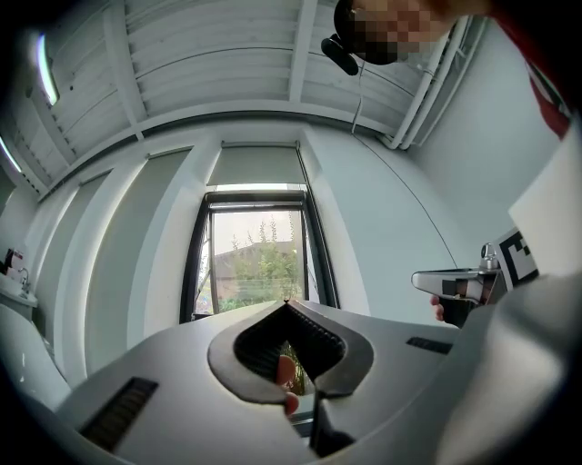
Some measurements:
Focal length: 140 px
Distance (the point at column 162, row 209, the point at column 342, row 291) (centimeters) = 88
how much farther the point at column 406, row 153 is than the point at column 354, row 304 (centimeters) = 86
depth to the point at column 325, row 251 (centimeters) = 72
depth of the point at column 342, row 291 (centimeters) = 58
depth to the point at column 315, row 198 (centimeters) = 90
